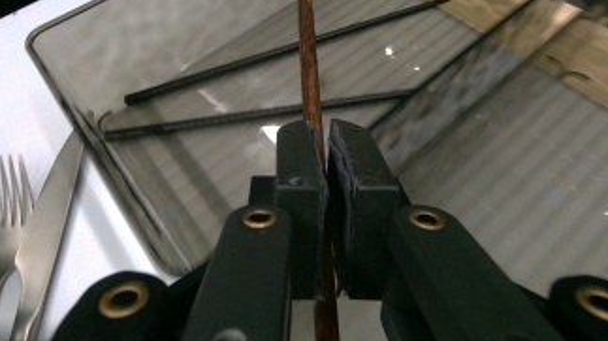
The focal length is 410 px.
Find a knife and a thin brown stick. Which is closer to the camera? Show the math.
Knife: at (38, 249), depth ≈ 21.8 cm
Thin brown stick: at (326, 321), depth ≈ 8.0 cm
Compare the depths: 8.0 < 21.8
Answer: thin brown stick
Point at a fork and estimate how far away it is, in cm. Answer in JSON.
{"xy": [10, 196], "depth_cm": 24.0}
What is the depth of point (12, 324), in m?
0.202
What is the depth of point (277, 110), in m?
0.255
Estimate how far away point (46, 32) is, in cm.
20.8
